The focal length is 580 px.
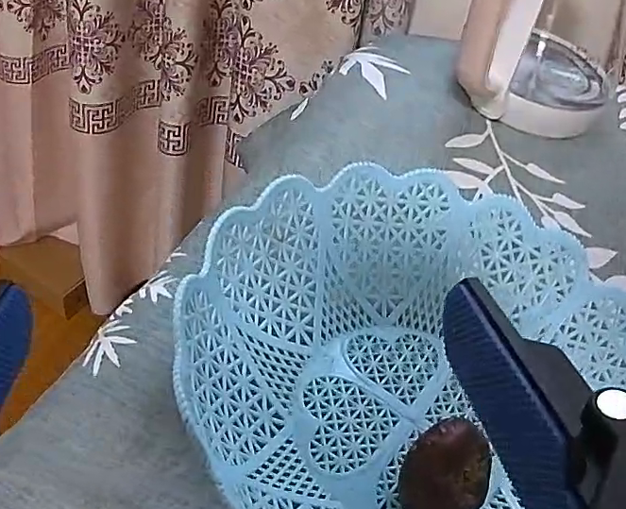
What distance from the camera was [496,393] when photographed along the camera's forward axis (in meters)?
0.10

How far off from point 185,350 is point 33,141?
92.6 cm

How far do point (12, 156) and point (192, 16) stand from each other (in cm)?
54.5

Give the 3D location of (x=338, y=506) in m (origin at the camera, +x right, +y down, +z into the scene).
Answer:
(0.012, 0.098, 0.210)

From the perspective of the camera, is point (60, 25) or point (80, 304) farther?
point (80, 304)

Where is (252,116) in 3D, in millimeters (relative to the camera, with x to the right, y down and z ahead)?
(-80, -183, 756)

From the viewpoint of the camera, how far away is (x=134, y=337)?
0.830 feet

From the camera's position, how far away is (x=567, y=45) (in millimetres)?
457

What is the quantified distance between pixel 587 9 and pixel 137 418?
0.45 meters

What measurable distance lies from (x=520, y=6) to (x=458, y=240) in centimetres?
22.5

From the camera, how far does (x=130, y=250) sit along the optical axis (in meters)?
1.00

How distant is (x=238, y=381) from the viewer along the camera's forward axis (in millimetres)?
219

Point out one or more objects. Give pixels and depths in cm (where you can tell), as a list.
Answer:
- blue basket [287,269]: 25.7 cm
- glass kettle [551,24]

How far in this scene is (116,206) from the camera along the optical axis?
914mm

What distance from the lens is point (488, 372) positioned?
101 mm

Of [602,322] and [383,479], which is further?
[602,322]

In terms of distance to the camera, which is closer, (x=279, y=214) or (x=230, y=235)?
(x=230, y=235)

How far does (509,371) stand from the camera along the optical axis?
9.4 cm
